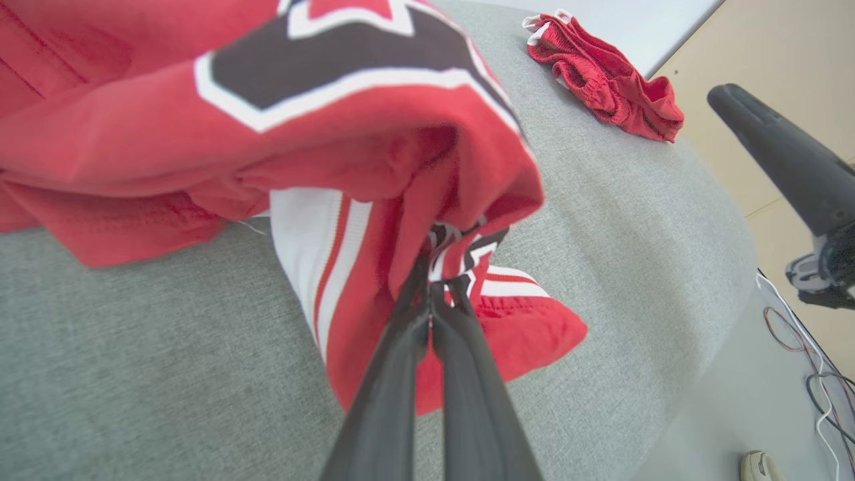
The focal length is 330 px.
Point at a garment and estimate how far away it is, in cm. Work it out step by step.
Pixel: (630, 102)
Endpoints: (584, 103), (618, 51)
Apparent size = √((618 − 584)² + (103 − 51)²) = 62 px
True size ≈ 5.7 cm
Depth = focal length × true size / apparent size = 330 × 5.7 / 62 = 30.3 cm
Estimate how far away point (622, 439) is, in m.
0.17
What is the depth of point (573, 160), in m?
0.27
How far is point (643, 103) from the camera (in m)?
0.30
